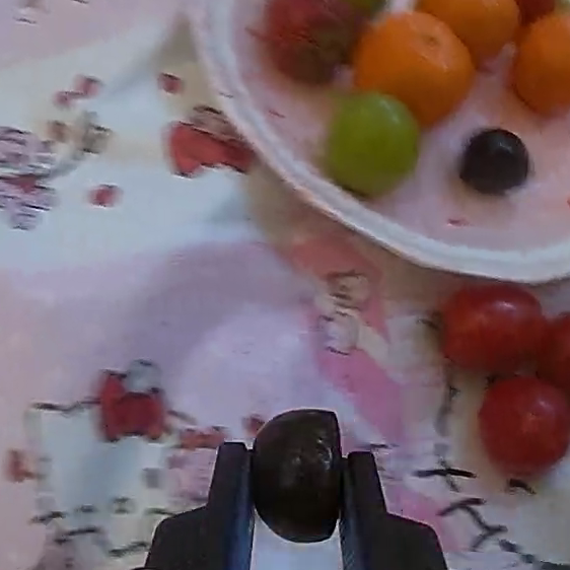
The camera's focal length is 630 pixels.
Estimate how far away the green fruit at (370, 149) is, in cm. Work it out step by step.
Actual size ~ 3.4 cm
Edge pixels: (363, 196), (380, 94)
Size in pixels = sqrt((380 - 363)**2 + (196 - 94)**2) = 103 px
Distance from the camera = focal length * actual size / size in pixels = 630 * 3.4 / 103 = 20.8 cm
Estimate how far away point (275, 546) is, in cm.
16.7
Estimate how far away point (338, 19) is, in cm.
20.3
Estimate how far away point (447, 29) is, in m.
0.201
